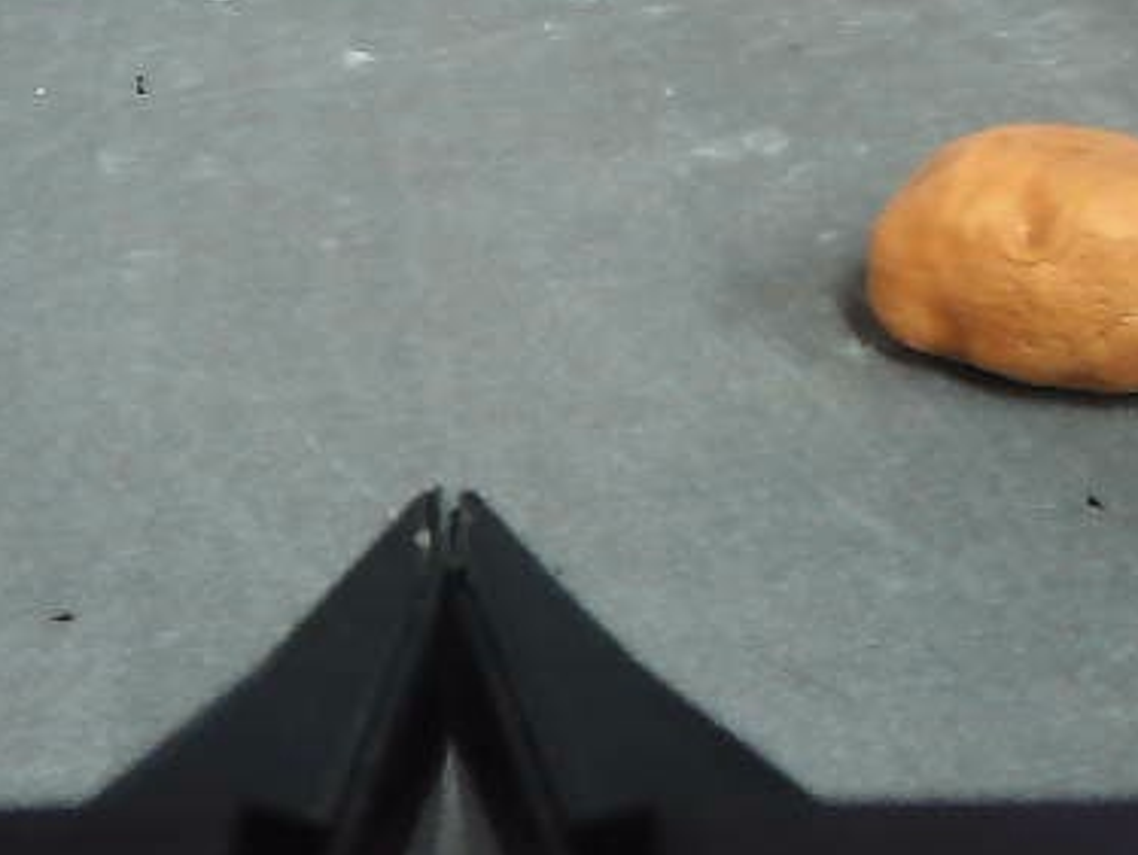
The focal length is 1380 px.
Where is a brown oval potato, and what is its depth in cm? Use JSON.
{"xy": [1048, 257], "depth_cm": 30.3}
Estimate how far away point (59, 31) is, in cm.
51.7
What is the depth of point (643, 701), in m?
0.091
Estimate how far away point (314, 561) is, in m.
0.290
